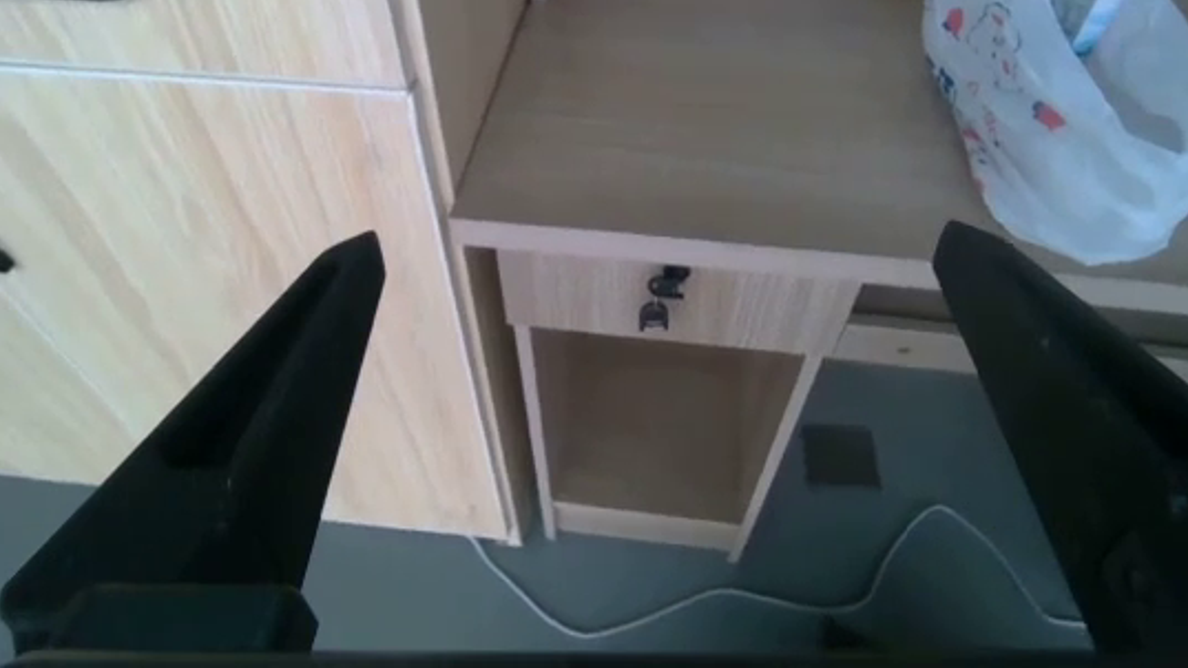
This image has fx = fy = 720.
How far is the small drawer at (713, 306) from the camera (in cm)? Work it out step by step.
True span ≈ 28.7 cm
Edges: (502, 287), (841, 319)
Apparent span = √((841 - 502)² + (319 - 287)²) = 341 px
Depth = focal length × true span / apparent span = 720 × 28.7 / 341 = 60.6 cm
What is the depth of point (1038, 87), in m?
0.476
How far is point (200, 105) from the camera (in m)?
0.504
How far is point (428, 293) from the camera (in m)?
0.631
